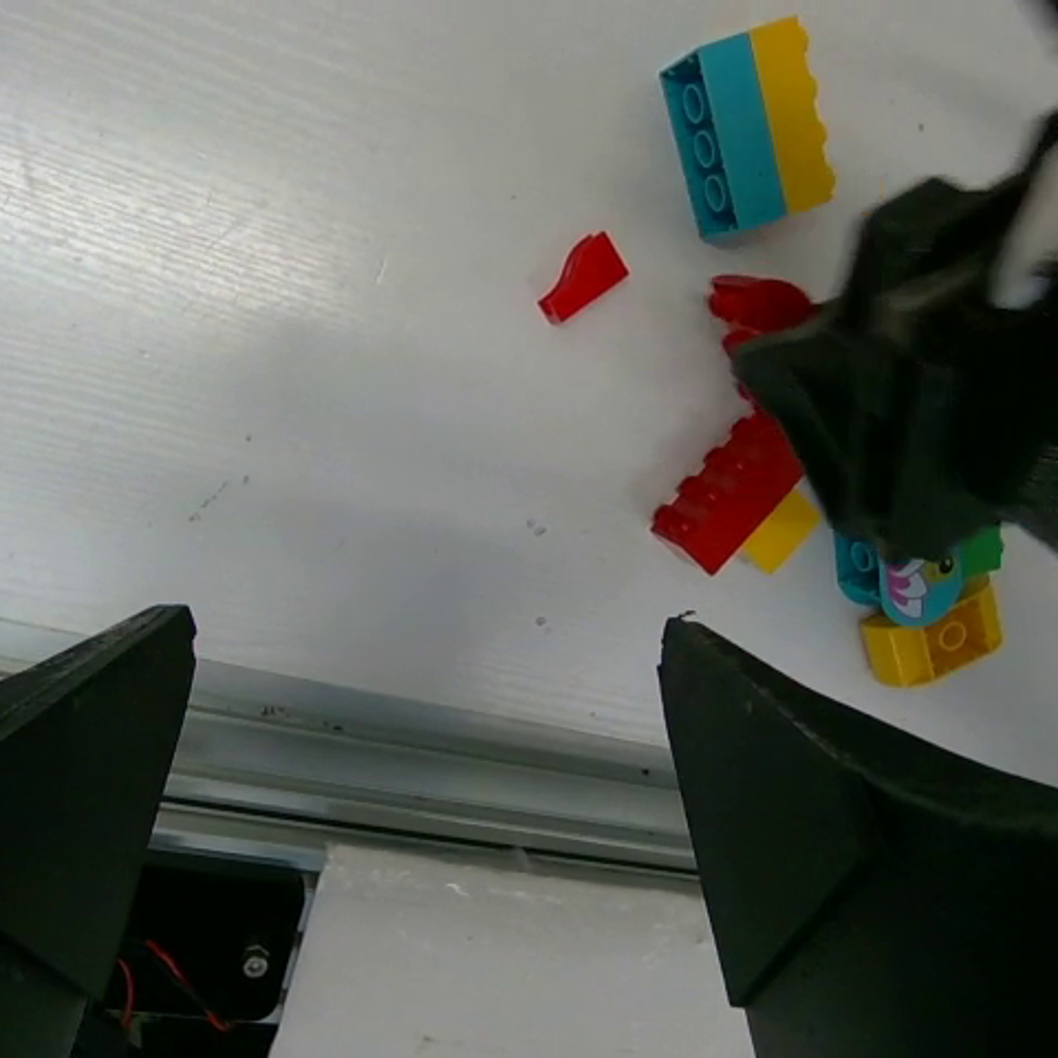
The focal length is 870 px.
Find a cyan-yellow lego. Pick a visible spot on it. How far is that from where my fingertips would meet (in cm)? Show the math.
Where the fingertips would meet: at (420, 633), depth: about 14.9 cm
Cyan-yellow lego: at (743, 98), depth: about 29.7 cm
Ahead = object depth - fingertip depth = 29.7 - 14.9 = 14.8 cm
Right of the fingertips: about 10.6 cm
Down from the fingertips: about -16.9 cm
Total distance = sqrt(ahead^2 + right^2 + down^2) = sqrt(14.8^2 + 10.6^2 + (-16.9)^2) = 24.8 cm
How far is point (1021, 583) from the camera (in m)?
0.407
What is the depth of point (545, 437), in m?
0.344
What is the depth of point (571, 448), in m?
0.348
